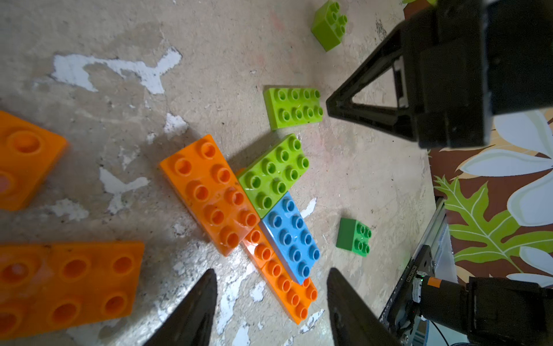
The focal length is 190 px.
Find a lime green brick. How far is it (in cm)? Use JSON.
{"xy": [269, 177], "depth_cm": 14.4}
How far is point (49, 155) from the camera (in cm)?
8.1
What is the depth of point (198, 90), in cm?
13.3
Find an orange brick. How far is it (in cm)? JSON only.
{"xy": [68, 285], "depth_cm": 8.2}
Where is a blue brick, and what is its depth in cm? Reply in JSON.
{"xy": [283, 226], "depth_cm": 14.8}
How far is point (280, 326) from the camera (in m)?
0.164
